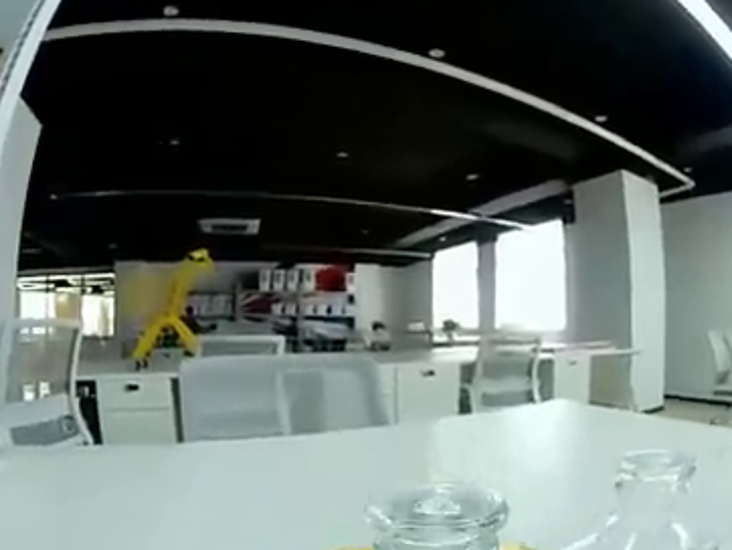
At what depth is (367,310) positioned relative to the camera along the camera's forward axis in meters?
5.45

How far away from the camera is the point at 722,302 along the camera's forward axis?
365.1 centimetres

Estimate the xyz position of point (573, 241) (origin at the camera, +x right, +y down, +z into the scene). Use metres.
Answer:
(2.279, -0.429, 4.371)

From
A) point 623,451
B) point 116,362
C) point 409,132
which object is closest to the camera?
point 623,451

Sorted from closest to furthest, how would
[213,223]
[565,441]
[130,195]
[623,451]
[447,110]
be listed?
[623,451] < [565,441] < [447,110] < [130,195] < [213,223]

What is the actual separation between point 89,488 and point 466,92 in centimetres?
345.4

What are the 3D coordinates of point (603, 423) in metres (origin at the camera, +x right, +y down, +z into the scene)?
(0.499, 0.306, 0.762)

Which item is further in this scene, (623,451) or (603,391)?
(603,391)

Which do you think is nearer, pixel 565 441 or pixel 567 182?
pixel 565 441

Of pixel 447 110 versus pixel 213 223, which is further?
pixel 213 223

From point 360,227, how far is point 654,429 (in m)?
5.21

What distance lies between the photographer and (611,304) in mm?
3801

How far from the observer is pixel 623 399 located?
3.41 metres

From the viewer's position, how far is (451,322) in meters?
5.45

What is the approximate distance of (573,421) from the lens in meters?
0.81

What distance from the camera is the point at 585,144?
12.152 ft

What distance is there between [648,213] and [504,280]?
2.19 m

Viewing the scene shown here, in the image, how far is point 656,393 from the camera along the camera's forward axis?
140.78 inches

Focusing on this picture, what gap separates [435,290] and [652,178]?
311.3cm

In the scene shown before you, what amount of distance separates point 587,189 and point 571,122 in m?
1.25

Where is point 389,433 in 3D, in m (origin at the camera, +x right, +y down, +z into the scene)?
(0.042, 0.313, 0.808)

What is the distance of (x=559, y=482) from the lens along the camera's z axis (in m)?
0.47

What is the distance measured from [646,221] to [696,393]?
219.6cm
